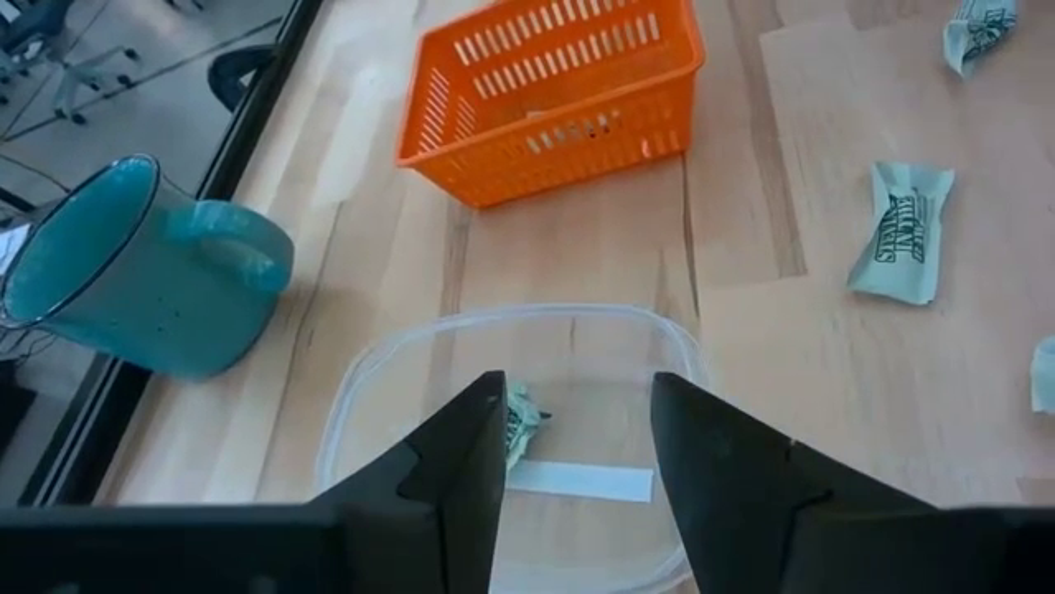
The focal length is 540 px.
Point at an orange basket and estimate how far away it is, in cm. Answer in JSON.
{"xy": [554, 60], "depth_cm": 32.5}
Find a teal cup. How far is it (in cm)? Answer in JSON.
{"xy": [152, 269], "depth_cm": 27.1}
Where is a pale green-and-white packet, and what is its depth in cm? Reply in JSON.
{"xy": [895, 269], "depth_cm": 19.6}
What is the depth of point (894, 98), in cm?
23.7
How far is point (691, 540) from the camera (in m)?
0.086
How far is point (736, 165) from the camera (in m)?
0.254
